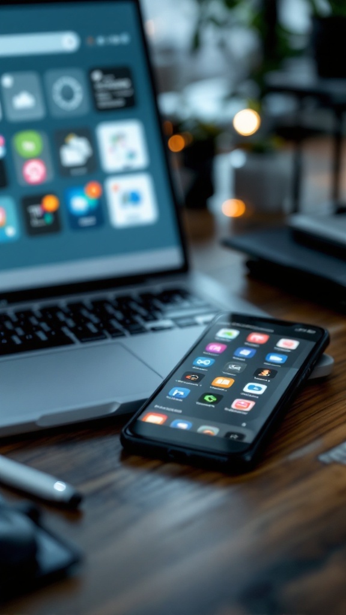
1. What's the length of the vector from the smartphone at (x=226, y=392) to the black phone case at (x=221, y=459) in cm? A rough figure will do. Tell me briefly.
Looks like 6 cm.
2. How much jaw opening does the smartphone require in cm? A rough figure will do. Tell me briefly.
The smartphone: about 7 cm.
3. For my lab report, what is the width of the black phone case in cm? A rough figure will do. Tell me briefly.
About 8 cm, judging by the image.
4. Give me the depth of the black phone case. Report lengths in cm. A rough figure will do. Tell me briefly.
59 cm, roughly.
